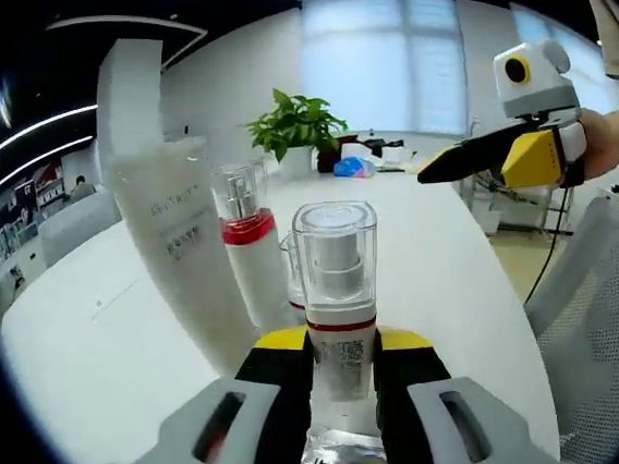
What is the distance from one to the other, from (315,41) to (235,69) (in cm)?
96.0

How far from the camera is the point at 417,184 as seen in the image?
672mm

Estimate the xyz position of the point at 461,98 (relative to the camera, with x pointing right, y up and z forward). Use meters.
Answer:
(1.386, 1.266, 1.536)

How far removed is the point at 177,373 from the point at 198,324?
0.442 feet

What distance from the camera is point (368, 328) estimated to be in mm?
85

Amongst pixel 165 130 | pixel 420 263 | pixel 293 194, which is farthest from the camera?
pixel 165 130

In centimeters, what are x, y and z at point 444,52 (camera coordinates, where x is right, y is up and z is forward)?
(120.6, 170.7, 138.7)

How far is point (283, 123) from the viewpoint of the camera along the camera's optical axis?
823mm

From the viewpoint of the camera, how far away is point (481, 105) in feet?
4.714

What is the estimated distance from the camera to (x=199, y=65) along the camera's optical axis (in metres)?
2.161

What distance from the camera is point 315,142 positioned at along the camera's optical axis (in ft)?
2.791

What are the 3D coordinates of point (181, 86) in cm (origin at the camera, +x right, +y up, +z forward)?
(-183.1, 196.1, 233.5)

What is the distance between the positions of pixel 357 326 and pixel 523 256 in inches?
85.99

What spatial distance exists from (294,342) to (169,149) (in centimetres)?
10.0

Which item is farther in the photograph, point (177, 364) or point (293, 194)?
point (293, 194)

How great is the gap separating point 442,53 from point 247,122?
2.154 m

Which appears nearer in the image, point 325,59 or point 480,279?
point 480,279

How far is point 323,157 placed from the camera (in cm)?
94.7

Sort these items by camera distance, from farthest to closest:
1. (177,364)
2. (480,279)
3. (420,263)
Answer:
(420,263), (480,279), (177,364)

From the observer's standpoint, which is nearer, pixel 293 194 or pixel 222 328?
pixel 222 328

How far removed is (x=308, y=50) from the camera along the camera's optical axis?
1789 millimetres

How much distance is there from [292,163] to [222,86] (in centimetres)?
216.1

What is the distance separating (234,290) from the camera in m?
0.128
